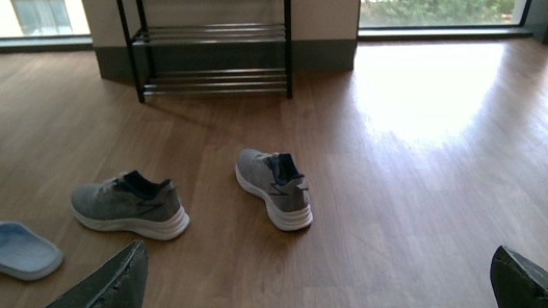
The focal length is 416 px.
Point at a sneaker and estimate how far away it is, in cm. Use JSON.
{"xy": [274, 185], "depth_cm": 79.6}
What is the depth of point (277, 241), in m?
0.81
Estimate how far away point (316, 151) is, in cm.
108.5
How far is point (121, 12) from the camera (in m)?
1.32
